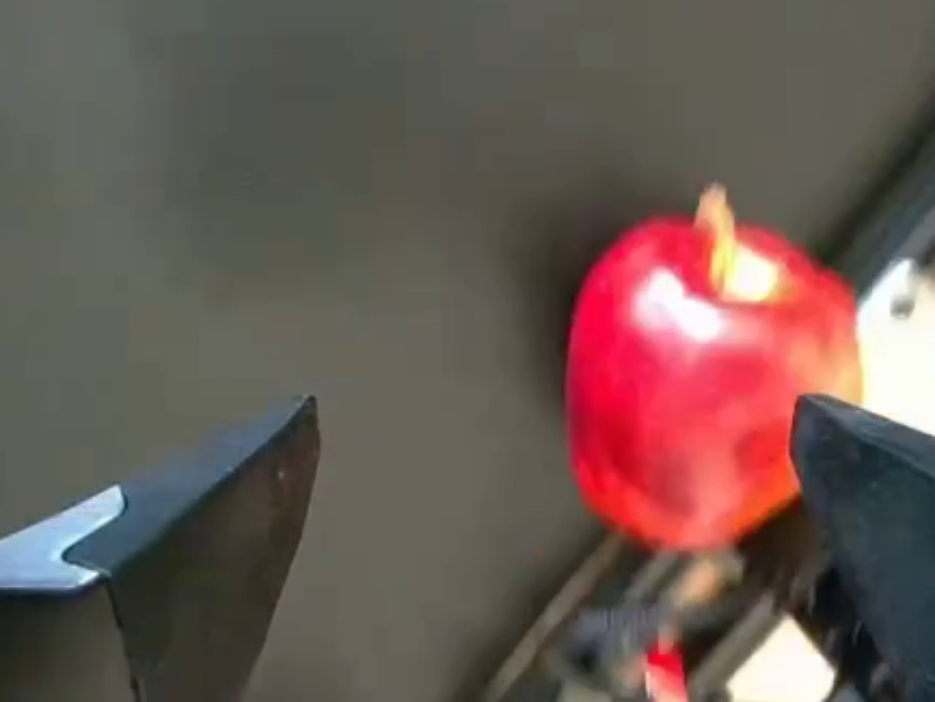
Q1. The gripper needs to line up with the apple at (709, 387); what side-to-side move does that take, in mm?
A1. Right: 38 mm.

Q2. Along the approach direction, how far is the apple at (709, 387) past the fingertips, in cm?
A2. Around 5.7 cm.

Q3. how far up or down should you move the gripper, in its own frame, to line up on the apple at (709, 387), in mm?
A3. Down: 21 mm.

